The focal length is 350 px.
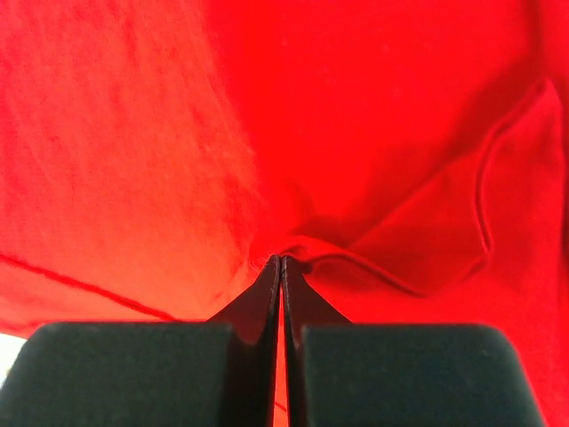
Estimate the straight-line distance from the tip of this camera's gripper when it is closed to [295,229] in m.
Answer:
0.024

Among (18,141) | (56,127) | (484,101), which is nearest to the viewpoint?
(484,101)

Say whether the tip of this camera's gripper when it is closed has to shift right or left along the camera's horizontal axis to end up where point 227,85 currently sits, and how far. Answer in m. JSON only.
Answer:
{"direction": "left", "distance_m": 0.025}

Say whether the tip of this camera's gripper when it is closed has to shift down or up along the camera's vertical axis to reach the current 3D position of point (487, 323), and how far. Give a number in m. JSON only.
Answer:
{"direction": "down", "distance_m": 0.024}

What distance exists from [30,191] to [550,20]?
0.321 metres

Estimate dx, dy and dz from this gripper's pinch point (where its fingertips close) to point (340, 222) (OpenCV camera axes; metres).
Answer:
(0.026, -0.017, 0.006)

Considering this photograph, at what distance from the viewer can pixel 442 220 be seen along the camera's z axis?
0.133 meters

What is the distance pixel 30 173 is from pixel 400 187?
0.262 m

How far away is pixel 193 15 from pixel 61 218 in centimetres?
19.1

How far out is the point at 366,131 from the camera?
0.138 metres

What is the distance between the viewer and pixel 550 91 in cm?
10.6

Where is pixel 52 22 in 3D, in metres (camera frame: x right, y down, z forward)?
(-0.127, -0.106, 0.188)

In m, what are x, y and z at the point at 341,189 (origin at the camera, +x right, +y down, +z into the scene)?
(0.025, -0.012, 0.151)

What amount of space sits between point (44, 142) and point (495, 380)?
0.918ft

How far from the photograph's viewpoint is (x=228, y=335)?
37 mm

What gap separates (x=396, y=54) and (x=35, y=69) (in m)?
0.212

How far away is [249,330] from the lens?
0.072m

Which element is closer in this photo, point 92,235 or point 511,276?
point 511,276

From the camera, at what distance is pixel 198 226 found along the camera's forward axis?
0.661 feet

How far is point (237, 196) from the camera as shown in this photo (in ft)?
0.590

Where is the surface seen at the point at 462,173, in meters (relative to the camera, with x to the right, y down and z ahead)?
(0.064, -0.016, 0.125)

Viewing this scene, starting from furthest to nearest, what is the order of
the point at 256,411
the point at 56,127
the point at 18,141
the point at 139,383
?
the point at 18,141 → the point at 56,127 → the point at 256,411 → the point at 139,383

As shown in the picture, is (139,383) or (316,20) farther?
(316,20)

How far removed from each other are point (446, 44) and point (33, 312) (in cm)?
42.6

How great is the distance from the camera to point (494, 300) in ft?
0.448

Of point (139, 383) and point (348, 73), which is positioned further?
point (348, 73)

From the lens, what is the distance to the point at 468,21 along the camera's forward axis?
11.0cm
